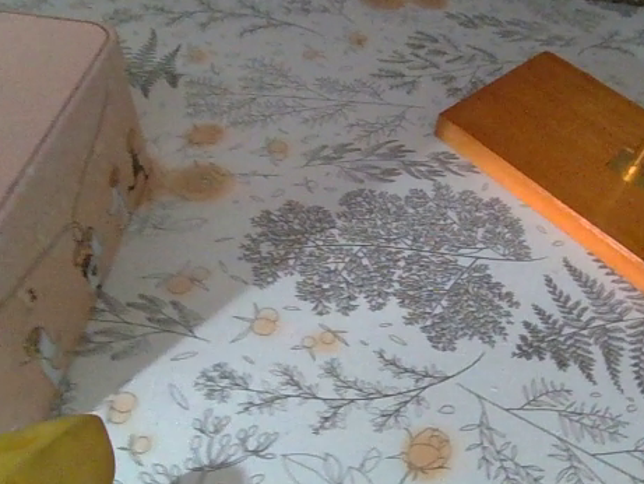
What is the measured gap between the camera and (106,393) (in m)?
0.241

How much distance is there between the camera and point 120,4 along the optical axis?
421 millimetres

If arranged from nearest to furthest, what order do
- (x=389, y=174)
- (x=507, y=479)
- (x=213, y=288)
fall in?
(x=507, y=479), (x=213, y=288), (x=389, y=174)

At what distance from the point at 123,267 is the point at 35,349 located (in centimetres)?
6.7

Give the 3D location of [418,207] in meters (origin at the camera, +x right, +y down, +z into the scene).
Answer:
(0.055, -0.020, 0.309)

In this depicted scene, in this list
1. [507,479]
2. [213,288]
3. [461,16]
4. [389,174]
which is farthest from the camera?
[461,16]

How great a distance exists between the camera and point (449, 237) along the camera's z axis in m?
0.297

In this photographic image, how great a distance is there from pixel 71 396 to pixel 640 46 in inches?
18.53

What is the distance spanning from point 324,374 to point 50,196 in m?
0.133

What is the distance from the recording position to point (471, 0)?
17.82 inches

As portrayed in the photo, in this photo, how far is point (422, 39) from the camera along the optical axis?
0.412 meters

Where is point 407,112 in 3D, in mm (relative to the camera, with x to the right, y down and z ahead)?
(57, -86, 359)

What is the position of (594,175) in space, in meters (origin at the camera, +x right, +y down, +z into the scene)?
(0.160, -0.039, 0.306)

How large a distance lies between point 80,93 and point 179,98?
0.433ft

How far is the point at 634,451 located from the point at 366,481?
12.0 cm

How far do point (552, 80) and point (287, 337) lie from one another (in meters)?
0.255

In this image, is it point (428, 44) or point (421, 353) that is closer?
point (421, 353)

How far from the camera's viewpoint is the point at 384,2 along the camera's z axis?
1.454 ft

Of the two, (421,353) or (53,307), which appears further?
(421,353)

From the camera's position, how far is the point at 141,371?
9.73 inches

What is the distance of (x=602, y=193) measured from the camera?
0.975 ft

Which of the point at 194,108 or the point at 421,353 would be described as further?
the point at 194,108

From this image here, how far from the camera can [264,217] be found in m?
0.301
